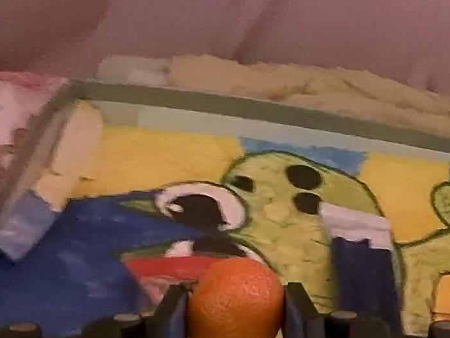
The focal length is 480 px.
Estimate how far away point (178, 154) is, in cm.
30.6
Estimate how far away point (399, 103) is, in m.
0.468
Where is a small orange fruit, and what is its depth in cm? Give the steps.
Position in the image: (236, 304)
Edge pixels: (195, 288), (276, 335)
Size in pixels = √((276 − 195)² + (335 − 288)²) = 94 px
Actual size ≈ 2.8 cm
Depth = focal length × actual size ÷ size in pixels = 480 × 2.8 ÷ 94 = 14.3 cm
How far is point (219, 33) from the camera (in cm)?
46.2
